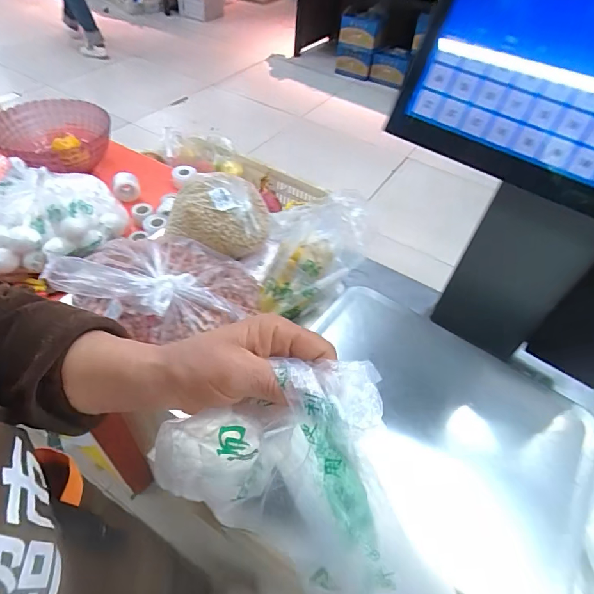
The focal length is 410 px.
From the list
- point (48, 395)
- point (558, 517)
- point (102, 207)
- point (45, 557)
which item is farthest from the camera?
point (102, 207)

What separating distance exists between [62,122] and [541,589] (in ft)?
4.26

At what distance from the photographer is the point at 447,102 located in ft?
1.28

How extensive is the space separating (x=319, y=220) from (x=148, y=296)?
288 mm

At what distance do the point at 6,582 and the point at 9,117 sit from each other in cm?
109.0

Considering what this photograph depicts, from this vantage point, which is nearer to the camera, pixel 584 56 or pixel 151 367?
pixel 151 367

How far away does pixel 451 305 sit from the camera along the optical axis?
0.67 m

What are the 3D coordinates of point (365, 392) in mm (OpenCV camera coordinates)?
(41, 57, 243)

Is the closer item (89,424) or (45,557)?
(45,557)

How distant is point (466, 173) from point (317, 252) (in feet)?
7.59

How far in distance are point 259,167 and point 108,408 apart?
4.137 feet

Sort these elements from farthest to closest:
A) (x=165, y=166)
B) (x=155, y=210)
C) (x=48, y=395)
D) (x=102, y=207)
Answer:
(x=165, y=166), (x=155, y=210), (x=102, y=207), (x=48, y=395)

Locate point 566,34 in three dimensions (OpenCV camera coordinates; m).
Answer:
(0.227, -0.222, 0.348)

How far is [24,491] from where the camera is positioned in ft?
0.87

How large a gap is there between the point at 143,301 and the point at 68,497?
255 millimetres

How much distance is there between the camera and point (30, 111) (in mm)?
1025

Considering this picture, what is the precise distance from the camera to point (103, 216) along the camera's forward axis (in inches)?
30.81

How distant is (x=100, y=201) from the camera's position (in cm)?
78.8

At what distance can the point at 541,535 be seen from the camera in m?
0.46

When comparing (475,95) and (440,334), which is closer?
(475,95)

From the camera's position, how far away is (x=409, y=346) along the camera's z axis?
61.6 cm

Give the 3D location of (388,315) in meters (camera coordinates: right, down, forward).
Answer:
(0.141, 0.029, 0.636)

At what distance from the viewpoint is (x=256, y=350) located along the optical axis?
269 mm
